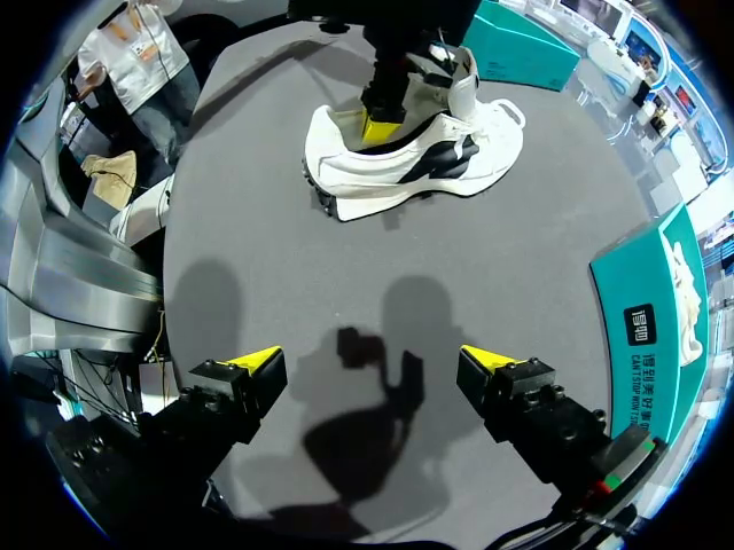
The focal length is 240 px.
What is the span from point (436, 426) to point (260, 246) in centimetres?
28.7

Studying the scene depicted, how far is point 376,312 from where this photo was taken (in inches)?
9.74

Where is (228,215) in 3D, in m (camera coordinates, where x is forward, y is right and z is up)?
(0.284, -0.195, 0.066)

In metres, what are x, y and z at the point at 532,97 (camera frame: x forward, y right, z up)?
(0.348, 0.350, 0.363)

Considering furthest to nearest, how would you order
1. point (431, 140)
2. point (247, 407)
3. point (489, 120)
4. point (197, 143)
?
point (197, 143) > point (489, 120) > point (431, 140) > point (247, 407)

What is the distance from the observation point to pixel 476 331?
9.35 inches

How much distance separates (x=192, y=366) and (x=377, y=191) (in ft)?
1.042

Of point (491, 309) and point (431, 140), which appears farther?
point (491, 309)

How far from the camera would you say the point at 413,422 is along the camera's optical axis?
213mm

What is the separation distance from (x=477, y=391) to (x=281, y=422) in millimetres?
230

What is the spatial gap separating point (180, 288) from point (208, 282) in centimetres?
5.6

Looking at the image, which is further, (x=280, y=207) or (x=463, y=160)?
(x=280, y=207)

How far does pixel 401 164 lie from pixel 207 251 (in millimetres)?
267

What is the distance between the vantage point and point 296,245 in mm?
269

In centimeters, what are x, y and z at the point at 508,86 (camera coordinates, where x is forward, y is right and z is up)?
(35.6, 29.4, 38.4)

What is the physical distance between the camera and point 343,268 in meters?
0.261

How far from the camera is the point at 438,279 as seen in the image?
25.5 centimetres

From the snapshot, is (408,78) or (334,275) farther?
(334,275)

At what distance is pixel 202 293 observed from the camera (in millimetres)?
256

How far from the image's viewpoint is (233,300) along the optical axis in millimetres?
253

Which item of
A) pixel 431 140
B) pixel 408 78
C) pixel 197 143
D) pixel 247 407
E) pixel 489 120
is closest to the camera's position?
pixel 247 407

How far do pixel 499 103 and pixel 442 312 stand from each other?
15.71 inches

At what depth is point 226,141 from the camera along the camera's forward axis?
0.325m
